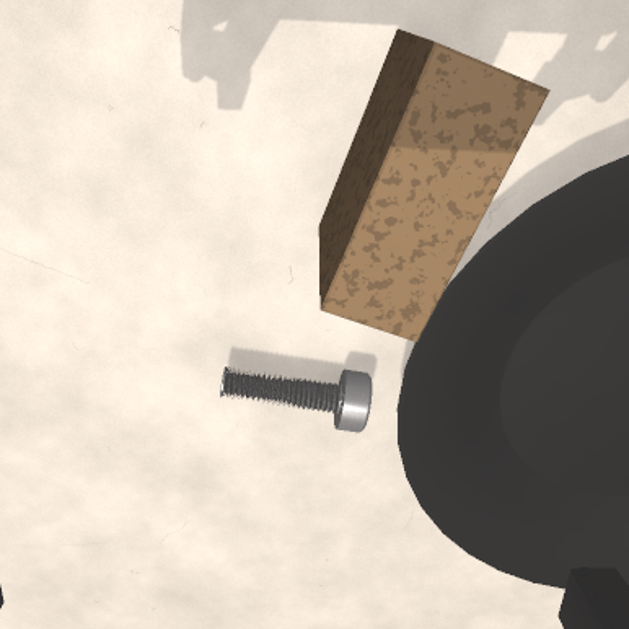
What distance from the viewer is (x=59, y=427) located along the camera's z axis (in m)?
0.329

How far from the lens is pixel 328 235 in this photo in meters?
0.235

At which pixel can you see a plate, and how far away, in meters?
(603,377), 0.307 meters

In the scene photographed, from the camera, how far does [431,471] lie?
0.316 metres

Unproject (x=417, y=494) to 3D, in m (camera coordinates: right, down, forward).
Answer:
(0.055, 0.096, 0.318)

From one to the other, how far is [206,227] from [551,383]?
19.2 centimetres

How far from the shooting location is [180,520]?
0.362 meters

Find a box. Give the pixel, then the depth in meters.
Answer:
(417,181), 0.178 meters

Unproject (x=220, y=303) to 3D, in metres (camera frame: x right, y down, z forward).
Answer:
(-0.046, -0.005, 0.292)

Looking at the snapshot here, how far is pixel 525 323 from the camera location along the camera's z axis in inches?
11.48

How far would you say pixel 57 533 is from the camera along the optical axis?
36.8cm

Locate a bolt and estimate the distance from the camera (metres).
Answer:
(310, 395), 0.294 metres

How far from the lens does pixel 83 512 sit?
0.359 meters

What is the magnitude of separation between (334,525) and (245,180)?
218mm

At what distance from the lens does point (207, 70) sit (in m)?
0.242
